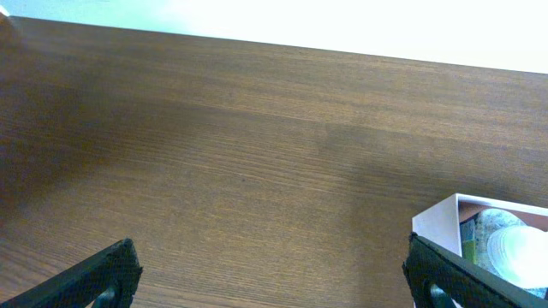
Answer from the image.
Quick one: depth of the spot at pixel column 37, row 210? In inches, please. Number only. 13.8
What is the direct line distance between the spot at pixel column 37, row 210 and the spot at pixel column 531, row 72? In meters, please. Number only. 0.749
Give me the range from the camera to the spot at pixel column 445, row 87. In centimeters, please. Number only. 43.0
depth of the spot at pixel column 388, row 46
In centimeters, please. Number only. 45.0
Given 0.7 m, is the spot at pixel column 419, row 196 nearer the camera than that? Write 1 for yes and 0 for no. 1
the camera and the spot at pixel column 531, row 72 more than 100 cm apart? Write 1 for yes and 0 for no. 0
